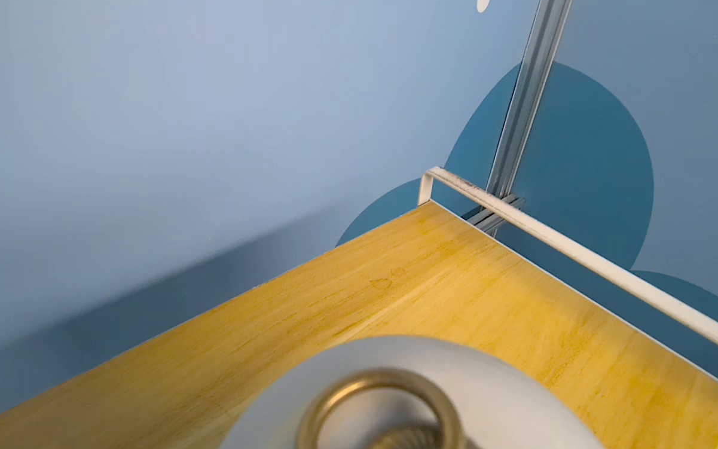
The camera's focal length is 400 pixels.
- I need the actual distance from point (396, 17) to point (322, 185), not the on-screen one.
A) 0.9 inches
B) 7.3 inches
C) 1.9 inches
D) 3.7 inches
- B) 7.3 inches
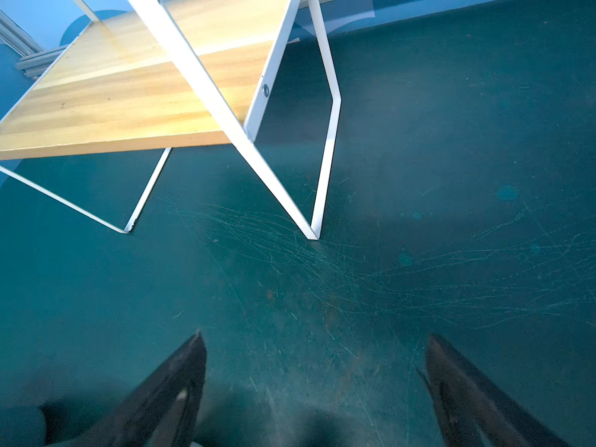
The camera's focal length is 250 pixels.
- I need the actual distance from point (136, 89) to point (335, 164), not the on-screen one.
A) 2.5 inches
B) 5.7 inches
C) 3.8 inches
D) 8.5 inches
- D) 8.5 inches
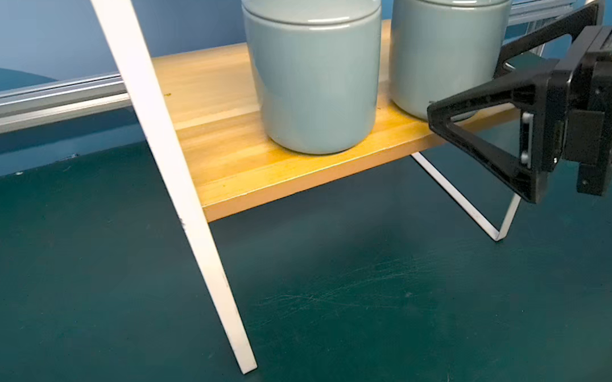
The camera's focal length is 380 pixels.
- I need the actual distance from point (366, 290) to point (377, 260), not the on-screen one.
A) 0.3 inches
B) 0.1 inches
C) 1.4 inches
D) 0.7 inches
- C) 1.4 inches
